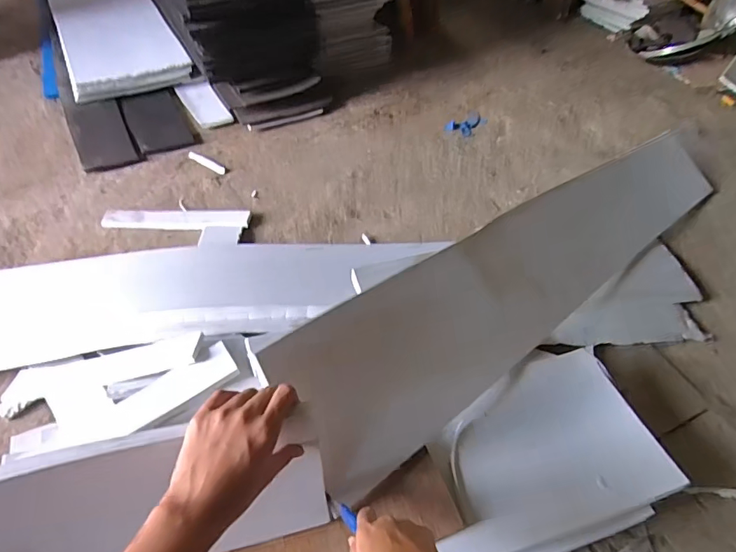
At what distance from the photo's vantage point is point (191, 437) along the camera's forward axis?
368 millimetres

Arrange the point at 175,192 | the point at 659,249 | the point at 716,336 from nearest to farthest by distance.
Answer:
the point at 716,336 < the point at 659,249 < the point at 175,192

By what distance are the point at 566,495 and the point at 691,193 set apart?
31.38 inches

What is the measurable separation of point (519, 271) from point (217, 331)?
46.4 centimetres

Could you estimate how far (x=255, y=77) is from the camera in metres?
1.140

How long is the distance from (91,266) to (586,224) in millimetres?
885

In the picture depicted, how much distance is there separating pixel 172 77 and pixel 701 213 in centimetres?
132.5

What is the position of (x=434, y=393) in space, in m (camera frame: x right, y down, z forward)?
(0.090, 0.158, 0.638)

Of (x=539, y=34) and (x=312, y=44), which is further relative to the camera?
(x=539, y=34)

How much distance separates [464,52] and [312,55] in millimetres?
561

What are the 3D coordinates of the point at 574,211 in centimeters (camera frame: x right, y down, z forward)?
(34.4, -10.8, 78.9)

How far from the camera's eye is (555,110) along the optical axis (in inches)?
50.89

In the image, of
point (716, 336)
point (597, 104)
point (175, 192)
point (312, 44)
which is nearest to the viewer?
point (716, 336)

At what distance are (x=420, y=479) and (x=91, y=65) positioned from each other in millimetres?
1391

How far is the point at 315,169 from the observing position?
110.3 cm

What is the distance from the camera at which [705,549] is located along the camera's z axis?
0.622m

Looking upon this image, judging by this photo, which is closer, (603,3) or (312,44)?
(312,44)

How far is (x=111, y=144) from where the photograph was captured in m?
1.120

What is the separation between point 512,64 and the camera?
145.4 cm

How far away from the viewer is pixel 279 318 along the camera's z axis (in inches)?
28.51

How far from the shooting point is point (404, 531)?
0.417 meters

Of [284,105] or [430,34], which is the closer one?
[284,105]

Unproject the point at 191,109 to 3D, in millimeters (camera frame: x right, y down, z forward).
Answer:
(-457, -433, 1241)
